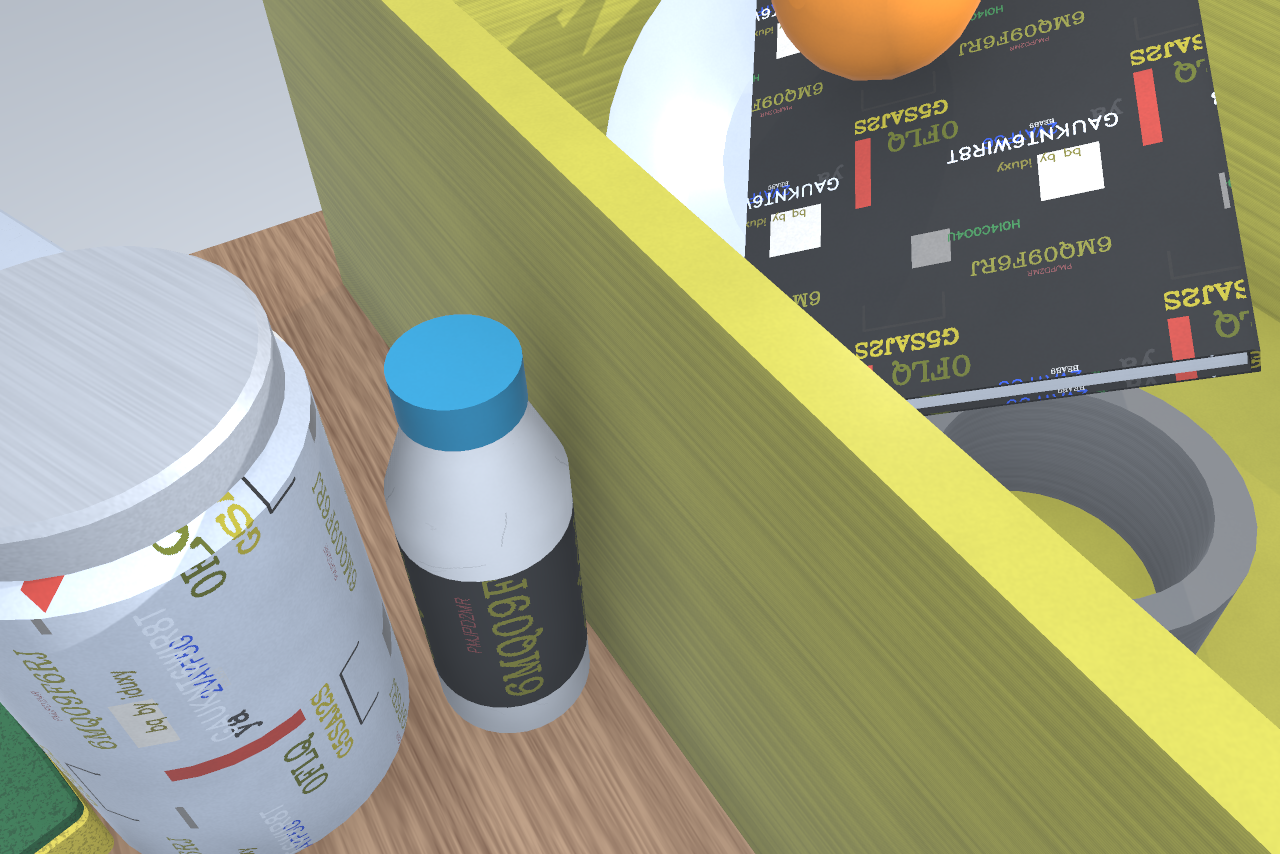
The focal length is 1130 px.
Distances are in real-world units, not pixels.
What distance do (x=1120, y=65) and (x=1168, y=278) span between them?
2.70 inches

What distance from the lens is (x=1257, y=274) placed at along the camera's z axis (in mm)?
426

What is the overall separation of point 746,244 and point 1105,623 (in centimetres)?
20.7

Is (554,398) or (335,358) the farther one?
(335,358)

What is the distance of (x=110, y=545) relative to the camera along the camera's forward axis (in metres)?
0.201

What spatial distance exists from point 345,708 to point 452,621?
3.3 centimetres

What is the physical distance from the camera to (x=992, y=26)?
327mm

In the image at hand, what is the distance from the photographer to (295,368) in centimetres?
24.4

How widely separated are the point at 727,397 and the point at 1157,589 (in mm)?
214

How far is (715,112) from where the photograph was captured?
41.0cm

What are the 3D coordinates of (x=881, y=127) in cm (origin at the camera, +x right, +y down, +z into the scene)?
(7.1, -8.8, 33.0)

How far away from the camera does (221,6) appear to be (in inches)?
100.03

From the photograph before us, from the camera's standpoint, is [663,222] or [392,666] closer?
[663,222]

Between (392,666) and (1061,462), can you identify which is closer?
(392,666)

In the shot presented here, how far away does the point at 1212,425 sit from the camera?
0.392 metres

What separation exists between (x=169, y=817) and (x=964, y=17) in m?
0.288

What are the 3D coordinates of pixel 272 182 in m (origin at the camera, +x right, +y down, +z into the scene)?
(-0.677, -0.451, 2.074)

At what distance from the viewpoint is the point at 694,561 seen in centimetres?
24.4

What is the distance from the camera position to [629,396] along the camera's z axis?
0.774 ft

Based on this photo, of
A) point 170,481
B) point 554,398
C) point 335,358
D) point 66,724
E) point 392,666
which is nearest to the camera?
point 170,481

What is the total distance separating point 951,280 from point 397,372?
14.8cm

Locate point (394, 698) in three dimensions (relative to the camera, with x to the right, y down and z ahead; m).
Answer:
(-0.067, 0.074, 0.306)

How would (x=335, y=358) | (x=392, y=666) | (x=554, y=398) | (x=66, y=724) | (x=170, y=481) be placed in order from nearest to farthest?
(x=170, y=481), (x=66, y=724), (x=554, y=398), (x=392, y=666), (x=335, y=358)
